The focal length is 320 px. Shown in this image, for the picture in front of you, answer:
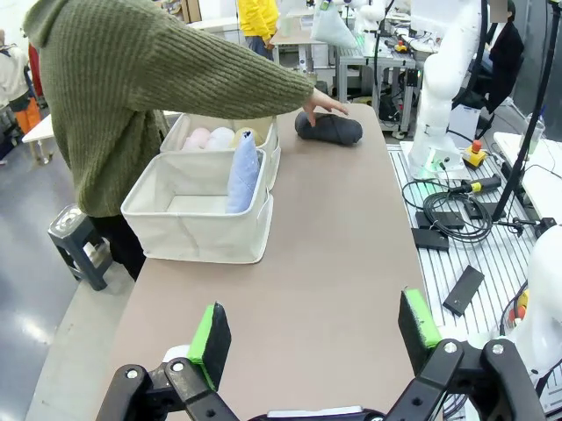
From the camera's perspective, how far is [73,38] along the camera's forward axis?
44.3 centimetres

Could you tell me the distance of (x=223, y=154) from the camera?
2.376 feet

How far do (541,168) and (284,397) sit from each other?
121.0cm

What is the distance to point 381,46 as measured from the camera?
2.412 m

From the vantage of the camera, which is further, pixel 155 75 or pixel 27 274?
pixel 27 274

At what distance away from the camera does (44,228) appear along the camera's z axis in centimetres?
214.0

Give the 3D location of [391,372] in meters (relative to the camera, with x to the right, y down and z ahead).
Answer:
(0.186, 0.264, 0.460)

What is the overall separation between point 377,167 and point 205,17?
3665 mm

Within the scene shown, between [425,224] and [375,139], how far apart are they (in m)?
0.309

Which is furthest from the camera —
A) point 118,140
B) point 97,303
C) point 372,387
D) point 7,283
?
point 7,283

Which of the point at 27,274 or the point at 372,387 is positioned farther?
the point at 27,274

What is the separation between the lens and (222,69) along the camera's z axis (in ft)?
1.756

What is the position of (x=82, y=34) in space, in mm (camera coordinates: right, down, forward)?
(-363, -332, 442)

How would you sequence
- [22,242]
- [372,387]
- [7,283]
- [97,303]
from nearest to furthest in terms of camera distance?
[372,387] < [97,303] < [7,283] < [22,242]

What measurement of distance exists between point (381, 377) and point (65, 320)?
71.08 inches

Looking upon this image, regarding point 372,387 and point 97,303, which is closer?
point 372,387

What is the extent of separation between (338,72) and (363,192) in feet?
6.337

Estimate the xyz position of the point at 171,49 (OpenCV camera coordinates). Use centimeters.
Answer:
(-19.1, -29.2, 49.3)

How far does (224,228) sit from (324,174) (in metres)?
0.368

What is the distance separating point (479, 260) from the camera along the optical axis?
76.1 cm

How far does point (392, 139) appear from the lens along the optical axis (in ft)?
8.750

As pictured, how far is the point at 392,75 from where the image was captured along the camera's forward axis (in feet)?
9.456

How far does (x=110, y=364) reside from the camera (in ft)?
1.619
